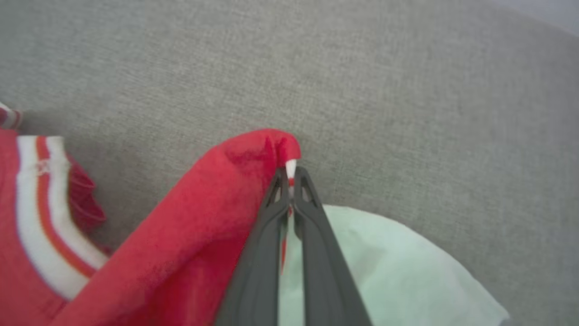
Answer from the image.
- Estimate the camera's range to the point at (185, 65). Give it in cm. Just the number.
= 12.3
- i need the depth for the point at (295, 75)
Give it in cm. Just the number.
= 12.7
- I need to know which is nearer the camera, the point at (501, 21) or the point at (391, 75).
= point at (391, 75)
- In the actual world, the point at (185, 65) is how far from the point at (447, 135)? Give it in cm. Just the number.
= 15.7
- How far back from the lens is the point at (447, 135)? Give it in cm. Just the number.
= 12.8
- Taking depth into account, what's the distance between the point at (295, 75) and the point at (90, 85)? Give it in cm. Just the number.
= 11.4
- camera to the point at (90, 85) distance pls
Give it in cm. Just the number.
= 11.7
